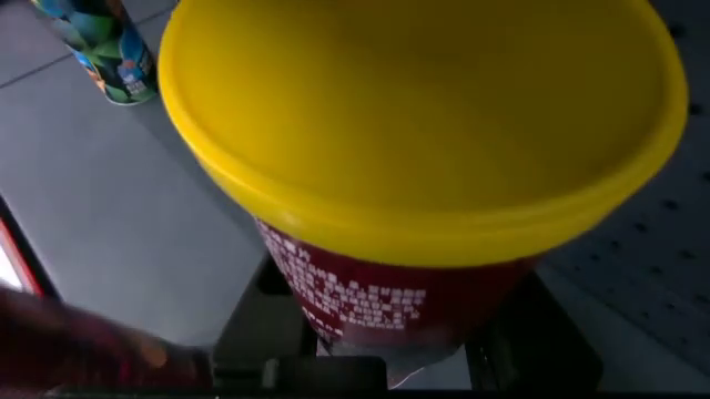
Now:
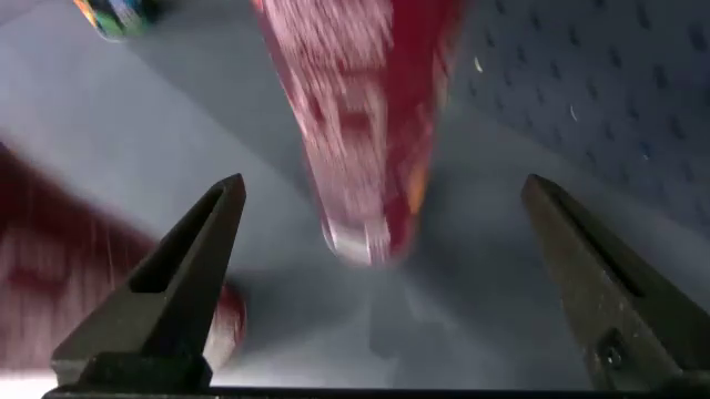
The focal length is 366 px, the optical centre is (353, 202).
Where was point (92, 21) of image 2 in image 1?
[101, 87]
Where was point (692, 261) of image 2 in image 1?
[645, 368]
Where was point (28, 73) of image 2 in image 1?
[35, 128]
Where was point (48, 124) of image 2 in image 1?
[46, 181]
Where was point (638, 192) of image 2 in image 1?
[596, 293]
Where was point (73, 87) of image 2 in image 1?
[75, 144]
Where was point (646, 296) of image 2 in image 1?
on the gripper
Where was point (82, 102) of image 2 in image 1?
[81, 161]
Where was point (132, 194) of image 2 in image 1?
[115, 258]
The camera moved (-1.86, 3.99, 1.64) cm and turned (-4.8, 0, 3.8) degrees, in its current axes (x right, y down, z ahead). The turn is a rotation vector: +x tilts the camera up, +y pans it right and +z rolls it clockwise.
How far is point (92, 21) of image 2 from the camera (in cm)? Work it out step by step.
Same point in image 1: (101, 87)
Lens distortion: small
With the camera's turn undone = (101, 87) rotated by (4.8, 0, -3.8) degrees = (85, 70)
Disparity in y = 70 - 21 = 49 px
Pixels from centre = 70 - 202 = -132 px
Depth = (focal length * move down - pixels from centre * move ahead) / disparity = (366 * 3.99 - (-132) * 1.64) / 49 = (1460.34 - (-216.48)) / 49 = 1676.82 / 49 = 34.2 cm
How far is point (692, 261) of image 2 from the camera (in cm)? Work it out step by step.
Same point in image 1: (645, 368)
Lens distortion: small
With the camera's turn undone = (645, 368) rotated by (4.8, 0, -3.8) degrees = (645, 314)
Disparity in y = 314 - 261 = 53 px
Pixels from centre = 314 - 202 = 112 px
Depth = (focal length * move down - pixels from centre * move ahead) / disparity = (366 * 3.99 - 112 * 1.64) / 53 = (1460.34 - 183.68) / 53 = 1276.66 / 53 = 24.1 cm
